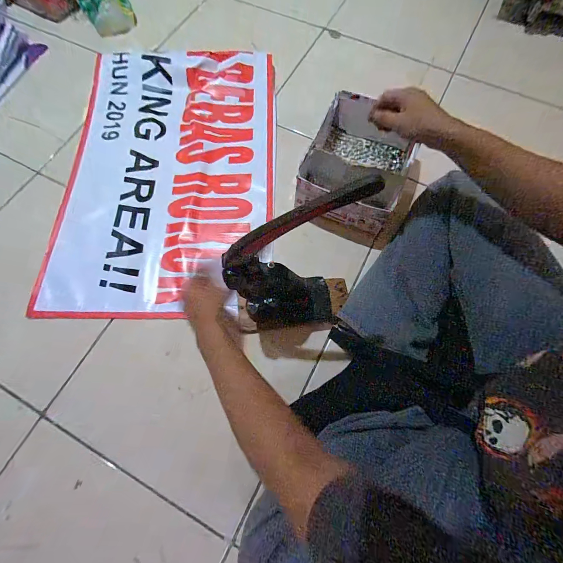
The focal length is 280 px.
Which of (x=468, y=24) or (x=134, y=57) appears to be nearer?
(x=134, y=57)

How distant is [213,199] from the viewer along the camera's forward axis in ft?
2.180

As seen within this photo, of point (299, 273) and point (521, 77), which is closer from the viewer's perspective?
point (299, 273)

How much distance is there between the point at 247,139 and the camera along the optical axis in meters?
0.723

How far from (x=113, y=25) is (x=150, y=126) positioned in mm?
433

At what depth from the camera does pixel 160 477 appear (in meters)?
0.485

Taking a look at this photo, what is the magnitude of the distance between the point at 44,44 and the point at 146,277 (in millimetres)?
857

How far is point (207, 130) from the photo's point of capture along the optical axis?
0.721 metres

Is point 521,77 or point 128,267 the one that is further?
point 521,77

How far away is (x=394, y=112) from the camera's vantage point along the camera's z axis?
0.438m

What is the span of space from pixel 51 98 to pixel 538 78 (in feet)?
4.936

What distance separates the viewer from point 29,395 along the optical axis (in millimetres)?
524

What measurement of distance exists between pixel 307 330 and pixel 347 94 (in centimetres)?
53.9

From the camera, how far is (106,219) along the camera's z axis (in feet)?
2.121

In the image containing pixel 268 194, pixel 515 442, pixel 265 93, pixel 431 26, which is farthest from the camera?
pixel 431 26

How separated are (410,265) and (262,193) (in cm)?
36.8

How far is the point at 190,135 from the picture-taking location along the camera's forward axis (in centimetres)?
71.4

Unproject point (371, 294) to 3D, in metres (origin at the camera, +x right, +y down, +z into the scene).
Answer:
(0.180, 0.025, 0.560)

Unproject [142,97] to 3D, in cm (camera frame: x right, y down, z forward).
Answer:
(-38.6, -50.9, 77.6)

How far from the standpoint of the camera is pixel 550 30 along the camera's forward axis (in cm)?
84.3

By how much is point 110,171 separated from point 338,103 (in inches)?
22.28

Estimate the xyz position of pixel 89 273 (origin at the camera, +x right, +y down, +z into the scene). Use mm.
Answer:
(-413, -17, 603)

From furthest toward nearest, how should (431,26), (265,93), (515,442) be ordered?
1. (431,26)
2. (265,93)
3. (515,442)
